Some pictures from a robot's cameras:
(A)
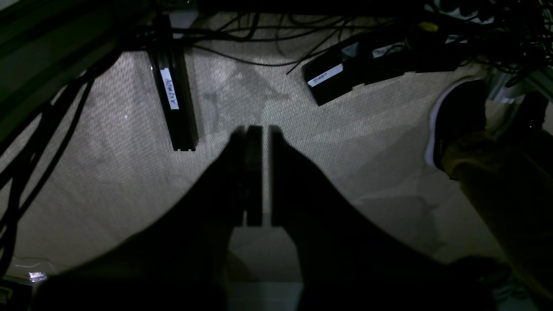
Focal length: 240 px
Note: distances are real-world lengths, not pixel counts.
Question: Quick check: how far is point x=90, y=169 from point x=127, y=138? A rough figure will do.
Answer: 13cm

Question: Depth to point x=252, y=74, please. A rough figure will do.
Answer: 41cm

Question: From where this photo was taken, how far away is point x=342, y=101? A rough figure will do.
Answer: 46cm

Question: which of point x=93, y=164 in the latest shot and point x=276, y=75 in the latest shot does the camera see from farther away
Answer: point x=93, y=164 in the latest shot

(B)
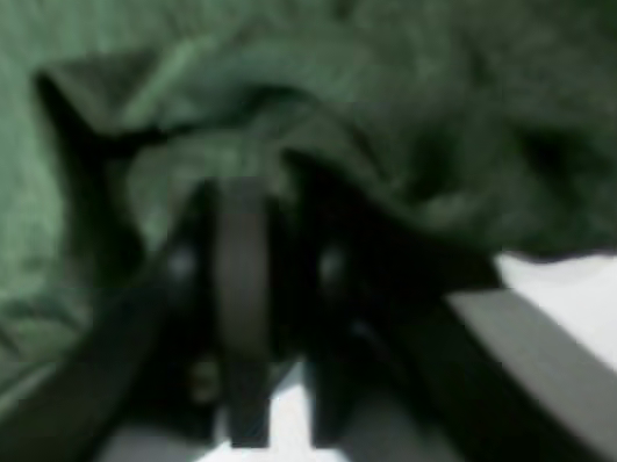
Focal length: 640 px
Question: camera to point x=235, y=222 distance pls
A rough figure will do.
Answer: 9cm

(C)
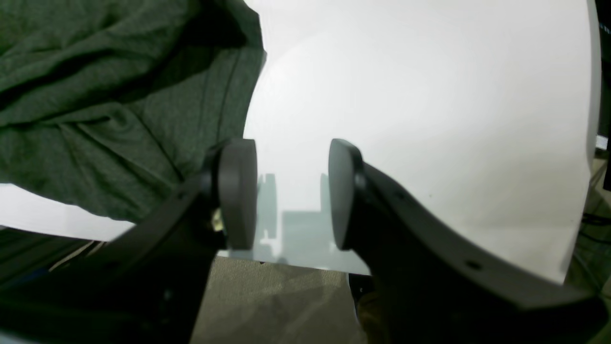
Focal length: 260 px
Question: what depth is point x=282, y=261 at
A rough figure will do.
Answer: 20cm

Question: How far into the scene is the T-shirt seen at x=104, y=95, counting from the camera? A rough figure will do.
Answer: 18cm

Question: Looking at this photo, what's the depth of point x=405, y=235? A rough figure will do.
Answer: 7cm

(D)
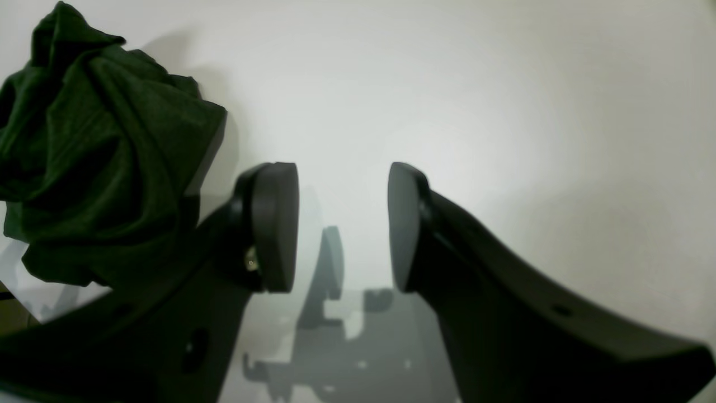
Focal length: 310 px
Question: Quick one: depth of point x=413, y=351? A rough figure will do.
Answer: 18cm

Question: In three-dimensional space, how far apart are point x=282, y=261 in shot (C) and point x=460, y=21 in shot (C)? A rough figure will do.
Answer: 22cm

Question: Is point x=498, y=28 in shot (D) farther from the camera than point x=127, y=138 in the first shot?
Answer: no

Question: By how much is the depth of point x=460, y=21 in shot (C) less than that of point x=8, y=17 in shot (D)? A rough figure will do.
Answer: 10cm

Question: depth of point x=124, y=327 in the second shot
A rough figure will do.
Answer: 8cm

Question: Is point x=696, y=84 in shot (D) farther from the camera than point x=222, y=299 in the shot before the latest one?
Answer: no

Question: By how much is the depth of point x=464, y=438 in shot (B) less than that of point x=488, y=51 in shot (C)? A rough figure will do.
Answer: 13cm

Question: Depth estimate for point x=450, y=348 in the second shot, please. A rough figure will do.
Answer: 8cm

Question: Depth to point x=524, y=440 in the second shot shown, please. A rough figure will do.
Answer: 6cm

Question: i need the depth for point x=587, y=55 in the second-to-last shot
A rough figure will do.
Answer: 19cm

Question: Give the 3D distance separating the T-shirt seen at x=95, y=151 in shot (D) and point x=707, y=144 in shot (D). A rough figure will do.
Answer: 33cm

